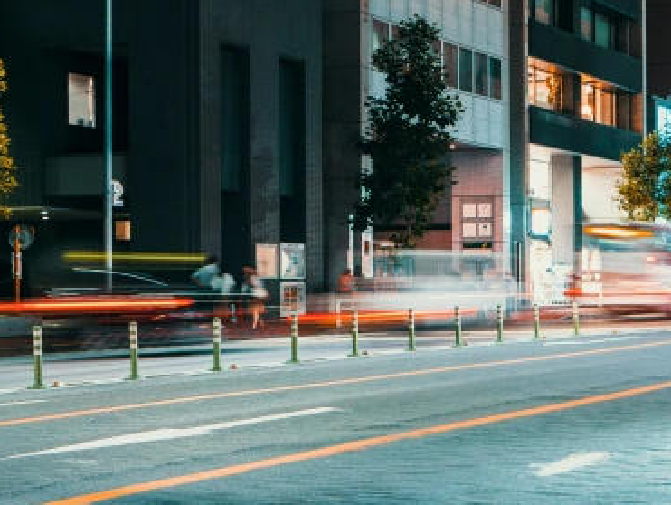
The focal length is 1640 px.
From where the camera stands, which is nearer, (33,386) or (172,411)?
(172,411)

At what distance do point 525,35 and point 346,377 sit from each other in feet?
149

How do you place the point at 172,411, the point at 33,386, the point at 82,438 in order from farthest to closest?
1. the point at 33,386
2. the point at 172,411
3. the point at 82,438

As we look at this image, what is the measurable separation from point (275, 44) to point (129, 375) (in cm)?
2897

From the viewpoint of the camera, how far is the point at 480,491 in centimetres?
1095

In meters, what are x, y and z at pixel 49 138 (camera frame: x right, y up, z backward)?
(-8.73, 3.49, -51.05)

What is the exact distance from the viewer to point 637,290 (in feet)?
176

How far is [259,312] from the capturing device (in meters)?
36.1

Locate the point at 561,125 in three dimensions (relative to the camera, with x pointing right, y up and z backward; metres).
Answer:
(9.72, 5.46, -70.01)

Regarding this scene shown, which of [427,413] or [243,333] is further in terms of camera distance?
[243,333]

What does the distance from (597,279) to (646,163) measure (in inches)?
463

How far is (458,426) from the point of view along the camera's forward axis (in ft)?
51.0

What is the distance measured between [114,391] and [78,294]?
42.1ft

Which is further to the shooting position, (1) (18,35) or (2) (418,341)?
(1) (18,35)

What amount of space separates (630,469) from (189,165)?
37.1m

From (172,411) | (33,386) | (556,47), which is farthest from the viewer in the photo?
(556,47)

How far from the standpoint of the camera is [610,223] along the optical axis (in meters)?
55.7

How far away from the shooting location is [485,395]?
19346 millimetres

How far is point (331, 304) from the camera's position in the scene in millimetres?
44808

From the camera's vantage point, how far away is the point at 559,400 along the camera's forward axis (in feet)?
60.5

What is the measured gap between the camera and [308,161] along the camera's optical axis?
5420 centimetres

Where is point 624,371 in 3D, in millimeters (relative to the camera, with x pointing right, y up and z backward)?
(4251, -1755, -23810)

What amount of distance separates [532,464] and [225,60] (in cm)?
3937
